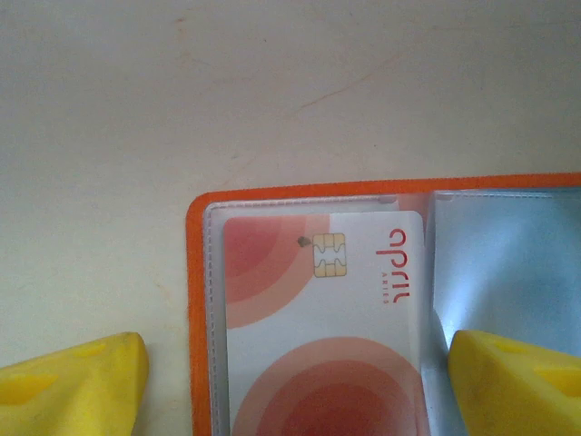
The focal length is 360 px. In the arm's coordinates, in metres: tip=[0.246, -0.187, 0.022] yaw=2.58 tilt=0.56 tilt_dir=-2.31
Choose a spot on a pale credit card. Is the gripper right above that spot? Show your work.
Pale credit card: at (327, 345)
Where the gripper would land: (295, 346)
Gap right in the picture ≈ 0.009 m
Gap up in the picture ≈ 0.000 m
Picture right, in the arm's axes = (cos(yaw), sin(yaw)) = (cos(2.58), sin(2.58)) = (-0.846, 0.533)
Picture up, in the arm's axes = (-sin(yaw), cos(yaw)) = (-0.533, -0.846)
Move = gap right × picture right + gap up × picture up = 0.009 × (-0.846, 0.533) + 0.000 × (-0.533, -0.846) = (-0.008, 0.005) m
Target = tip + move = (0.246, -0.187) + (-0.008, 0.005) = (0.238, -0.182) m
Length of the move = √((-0.008)² + 0.005²) = 0.009 m
Lined up (within 0.02 m)? 0.009 < 0.02, so yes
